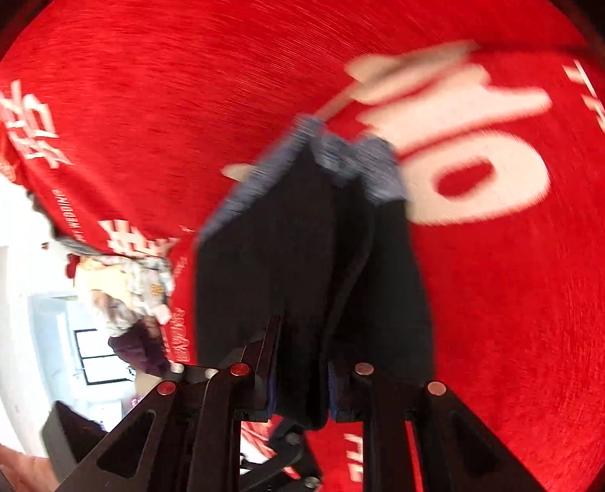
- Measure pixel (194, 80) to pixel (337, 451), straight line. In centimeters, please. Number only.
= 38.0
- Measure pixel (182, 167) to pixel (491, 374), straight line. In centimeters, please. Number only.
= 39.6
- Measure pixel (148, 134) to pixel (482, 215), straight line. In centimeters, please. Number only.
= 33.8
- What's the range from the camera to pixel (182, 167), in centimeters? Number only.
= 29.4
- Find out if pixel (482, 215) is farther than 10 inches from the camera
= no
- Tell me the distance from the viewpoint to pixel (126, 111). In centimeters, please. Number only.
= 18.7
